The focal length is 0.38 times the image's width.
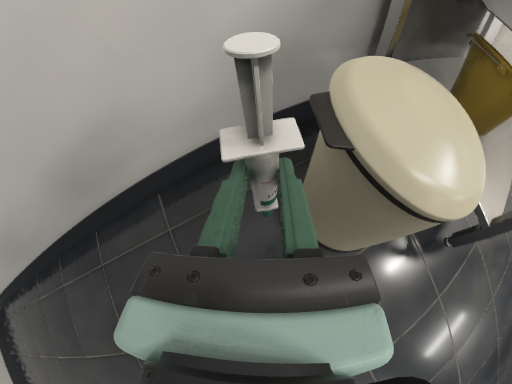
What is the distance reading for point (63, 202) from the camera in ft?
1.138

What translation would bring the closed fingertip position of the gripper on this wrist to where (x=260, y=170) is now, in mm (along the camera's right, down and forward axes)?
(-3, 6, -30)

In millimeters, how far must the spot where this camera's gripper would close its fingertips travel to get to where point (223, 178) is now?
403

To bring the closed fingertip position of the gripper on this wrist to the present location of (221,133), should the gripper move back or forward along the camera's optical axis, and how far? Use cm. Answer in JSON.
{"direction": "back", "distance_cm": 4.2}

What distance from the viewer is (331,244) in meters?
0.403

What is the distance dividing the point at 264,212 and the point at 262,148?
0.468 feet

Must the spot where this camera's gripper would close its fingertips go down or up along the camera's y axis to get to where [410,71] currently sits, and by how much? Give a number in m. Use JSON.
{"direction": "up", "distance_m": 0.128}

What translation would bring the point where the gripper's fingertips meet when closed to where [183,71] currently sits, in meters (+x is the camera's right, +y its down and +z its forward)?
(-0.135, -0.192, 0.121)

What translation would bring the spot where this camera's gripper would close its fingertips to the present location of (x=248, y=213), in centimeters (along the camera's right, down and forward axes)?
(-2.6, 7.7, 34.7)

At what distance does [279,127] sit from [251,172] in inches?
1.60

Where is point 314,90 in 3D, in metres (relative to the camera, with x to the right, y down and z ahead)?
(0.166, -0.288, 0.492)

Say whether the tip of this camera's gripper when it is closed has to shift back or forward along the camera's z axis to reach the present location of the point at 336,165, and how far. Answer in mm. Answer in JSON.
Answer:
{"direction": "forward", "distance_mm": 44}

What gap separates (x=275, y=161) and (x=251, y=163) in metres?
0.017

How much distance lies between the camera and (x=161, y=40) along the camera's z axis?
21.7 cm

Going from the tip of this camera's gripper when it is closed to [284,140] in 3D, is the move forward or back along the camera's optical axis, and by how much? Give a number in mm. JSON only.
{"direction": "back", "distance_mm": 48}

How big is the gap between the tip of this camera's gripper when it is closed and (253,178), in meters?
0.018

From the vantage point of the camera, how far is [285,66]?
37.8 centimetres

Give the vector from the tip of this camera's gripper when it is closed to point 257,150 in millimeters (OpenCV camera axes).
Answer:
(-5, -4, -50)

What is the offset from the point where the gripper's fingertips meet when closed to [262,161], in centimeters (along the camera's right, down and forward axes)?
(-0.2, 0.1, -4.1)

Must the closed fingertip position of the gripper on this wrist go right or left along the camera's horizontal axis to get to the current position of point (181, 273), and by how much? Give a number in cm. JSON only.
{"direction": "left", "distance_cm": 3.1}
